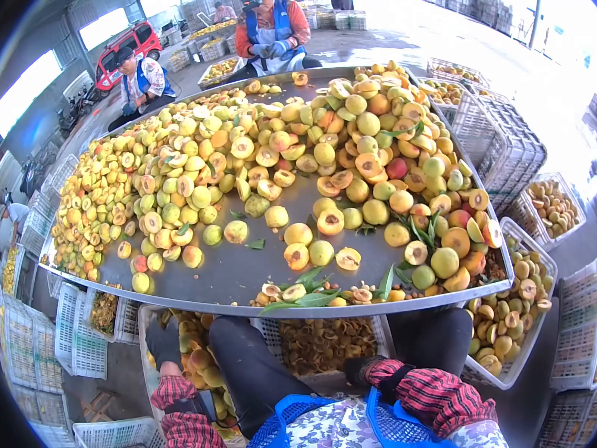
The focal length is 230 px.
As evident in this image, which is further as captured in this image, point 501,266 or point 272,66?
point 272,66

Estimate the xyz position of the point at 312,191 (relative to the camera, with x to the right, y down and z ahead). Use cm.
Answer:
(3.9, -9.5, 66.2)

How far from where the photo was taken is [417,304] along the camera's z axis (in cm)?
37.9

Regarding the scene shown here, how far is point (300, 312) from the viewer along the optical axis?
42.5cm

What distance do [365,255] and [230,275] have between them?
1.069ft

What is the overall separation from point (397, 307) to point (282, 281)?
255 mm

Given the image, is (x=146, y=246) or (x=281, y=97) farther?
(x=281, y=97)

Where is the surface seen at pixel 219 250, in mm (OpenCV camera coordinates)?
(-209, 71, 584)

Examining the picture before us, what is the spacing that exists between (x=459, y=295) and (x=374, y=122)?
0.47 metres

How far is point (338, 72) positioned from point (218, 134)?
0.72 m

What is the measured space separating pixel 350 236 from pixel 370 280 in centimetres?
12.6

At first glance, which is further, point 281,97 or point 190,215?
point 281,97

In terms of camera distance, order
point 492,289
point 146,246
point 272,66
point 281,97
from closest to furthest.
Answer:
point 492,289 → point 146,246 → point 281,97 → point 272,66

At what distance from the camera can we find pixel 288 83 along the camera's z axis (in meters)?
0.99

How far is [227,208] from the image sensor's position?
70.9 cm

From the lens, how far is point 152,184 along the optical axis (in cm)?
60.9

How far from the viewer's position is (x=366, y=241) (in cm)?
53.0

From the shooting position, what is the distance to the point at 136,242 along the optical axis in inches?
26.63

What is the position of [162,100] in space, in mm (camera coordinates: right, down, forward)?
(-1144, -998, 1444)

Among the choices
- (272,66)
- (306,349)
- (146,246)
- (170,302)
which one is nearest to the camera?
(170,302)

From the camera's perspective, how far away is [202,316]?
2.072 feet

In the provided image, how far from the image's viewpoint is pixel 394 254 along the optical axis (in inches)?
19.37

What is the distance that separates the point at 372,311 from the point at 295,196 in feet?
1.27
